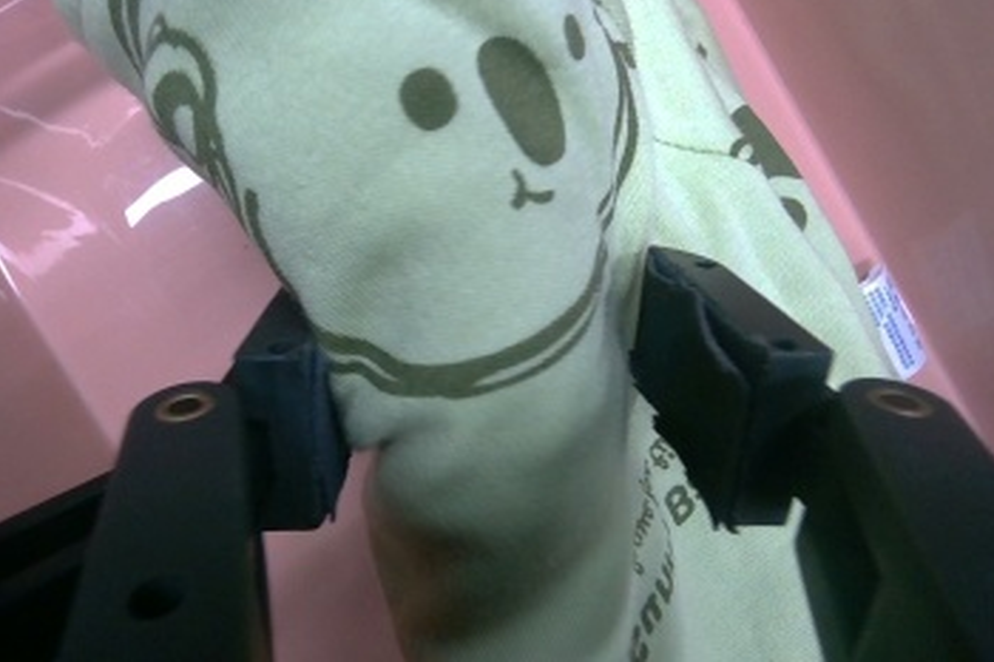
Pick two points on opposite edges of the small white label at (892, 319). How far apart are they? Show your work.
Physical span ≈ 2.6 cm
Edge pixels: (870, 274), (918, 371)
Span in pixels = √((918 − 870)² + (371 − 274)²) = 108 px
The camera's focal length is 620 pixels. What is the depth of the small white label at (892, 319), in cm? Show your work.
Depth = focal length × physical span ÷ span in pixels = 620 × 2.6 ÷ 108 = 14.9 cm
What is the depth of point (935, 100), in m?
0.125
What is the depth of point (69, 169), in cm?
13.5
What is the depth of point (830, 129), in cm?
14.4
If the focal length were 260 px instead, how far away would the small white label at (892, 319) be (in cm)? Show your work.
Depth = focal length × physical span ÷ span in pixels = 260 × 2.6 ÷ 108 = 6.3 cm
